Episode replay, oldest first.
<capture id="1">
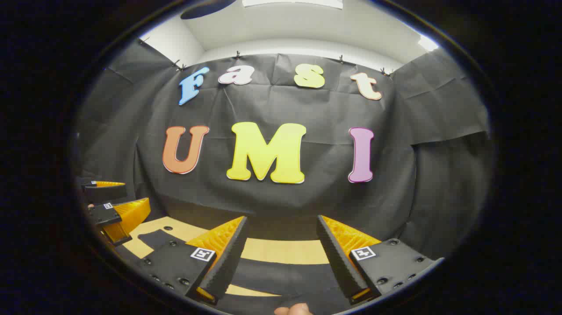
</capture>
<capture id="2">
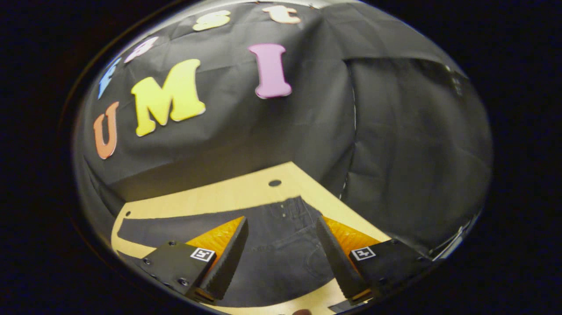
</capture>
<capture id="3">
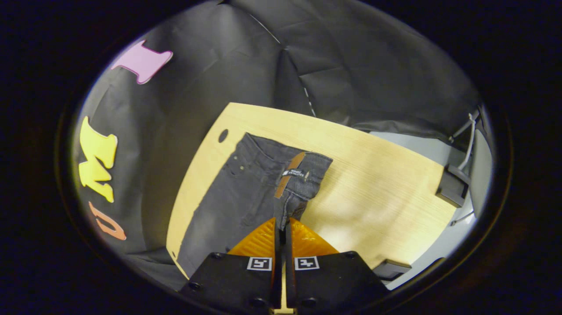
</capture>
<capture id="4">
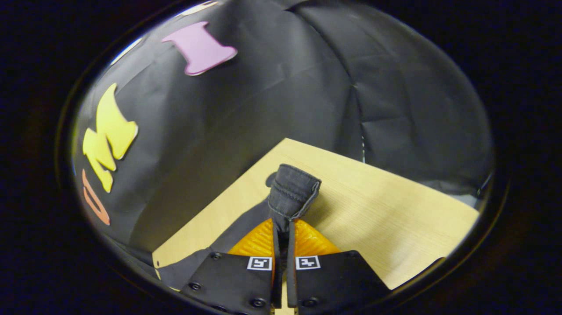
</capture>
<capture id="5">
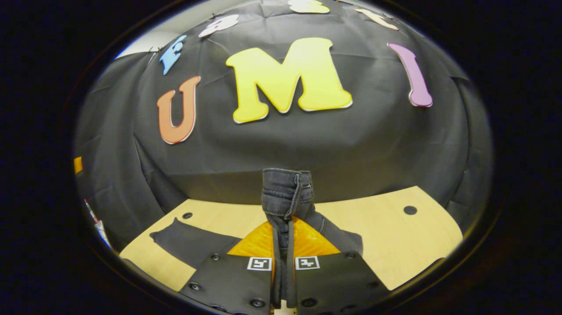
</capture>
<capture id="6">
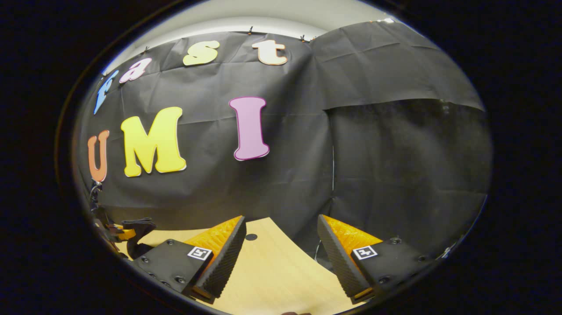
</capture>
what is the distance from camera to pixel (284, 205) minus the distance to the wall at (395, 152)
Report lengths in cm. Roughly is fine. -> 28 cm
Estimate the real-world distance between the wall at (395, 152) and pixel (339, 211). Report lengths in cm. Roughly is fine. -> 53 cm
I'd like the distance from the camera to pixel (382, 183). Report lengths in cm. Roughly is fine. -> 56 cm
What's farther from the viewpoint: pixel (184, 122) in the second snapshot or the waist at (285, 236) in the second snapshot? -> Pixel (184, 122) in the second snapshot
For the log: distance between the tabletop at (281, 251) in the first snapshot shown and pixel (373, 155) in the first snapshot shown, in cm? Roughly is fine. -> 73 cm
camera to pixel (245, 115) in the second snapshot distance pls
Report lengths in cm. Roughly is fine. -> 54 cm
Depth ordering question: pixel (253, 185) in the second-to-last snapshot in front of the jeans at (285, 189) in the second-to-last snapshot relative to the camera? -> No
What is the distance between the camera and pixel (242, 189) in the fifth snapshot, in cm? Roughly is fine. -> 52 cm
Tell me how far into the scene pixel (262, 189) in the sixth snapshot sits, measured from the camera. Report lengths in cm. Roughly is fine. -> 71 cm
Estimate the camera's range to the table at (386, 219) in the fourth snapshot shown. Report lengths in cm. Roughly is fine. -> 15 cm
